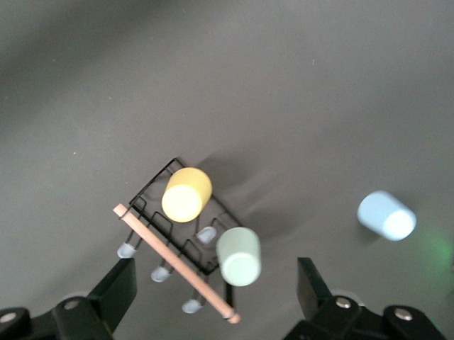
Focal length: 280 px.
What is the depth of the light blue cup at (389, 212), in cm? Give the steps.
Actual size ≈ 7.5 cm
Edge pixels: (376, 232), (398, 200)
Size in the image = √((398 - 376)² + (232 - 200)²) = 39 px
Depth = focal length · actual size / size in the image = 280 · 7.5 / 39 = 53.8 cm
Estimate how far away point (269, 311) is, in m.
0.62
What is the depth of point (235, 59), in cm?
49.6
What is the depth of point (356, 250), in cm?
59.6
